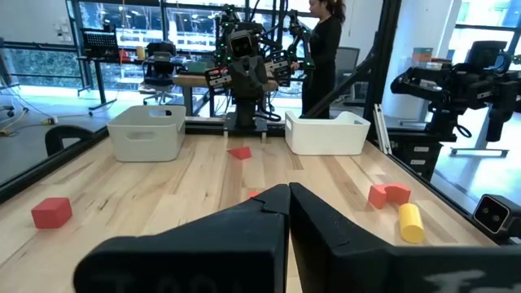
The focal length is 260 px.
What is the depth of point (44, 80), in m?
4.226
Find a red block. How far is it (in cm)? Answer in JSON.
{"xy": [51, 212], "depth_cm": 34.7}
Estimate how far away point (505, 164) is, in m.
2.972
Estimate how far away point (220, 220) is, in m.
0.060
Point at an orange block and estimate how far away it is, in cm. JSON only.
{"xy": [241, 153], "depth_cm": 63.4}
